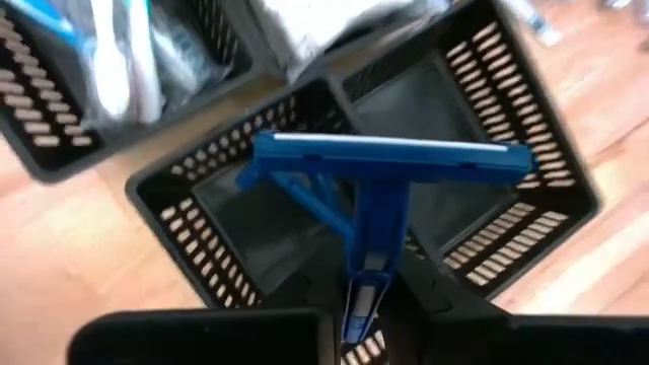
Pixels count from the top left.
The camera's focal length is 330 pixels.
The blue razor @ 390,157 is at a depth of 2.1 inches.
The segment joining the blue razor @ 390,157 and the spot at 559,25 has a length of 11.8 inches.
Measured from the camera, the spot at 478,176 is 2.2 inches away.
